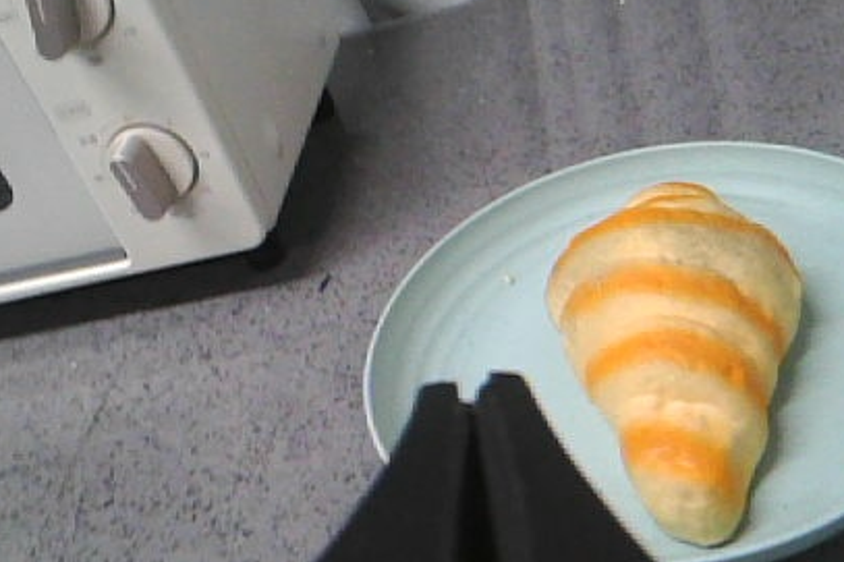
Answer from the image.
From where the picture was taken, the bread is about 31.3 centimetres away.
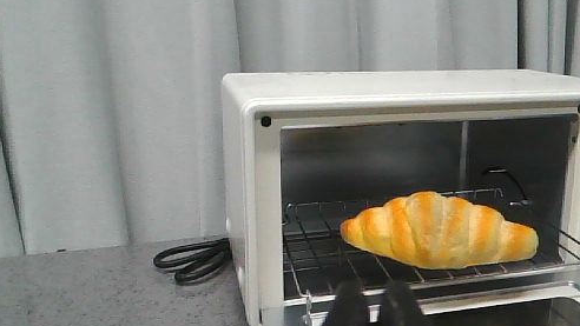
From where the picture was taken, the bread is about 43.9 centimetres away.
